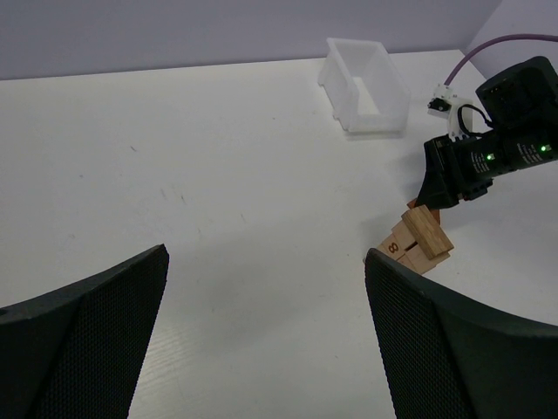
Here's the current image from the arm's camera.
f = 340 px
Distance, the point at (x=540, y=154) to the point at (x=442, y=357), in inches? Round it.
17 in
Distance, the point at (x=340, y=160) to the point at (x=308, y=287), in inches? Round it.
9 in
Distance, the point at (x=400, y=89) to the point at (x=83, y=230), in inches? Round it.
22 in
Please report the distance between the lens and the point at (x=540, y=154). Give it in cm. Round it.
39 cm
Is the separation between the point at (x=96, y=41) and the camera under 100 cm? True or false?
true
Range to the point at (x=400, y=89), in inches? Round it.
25 in
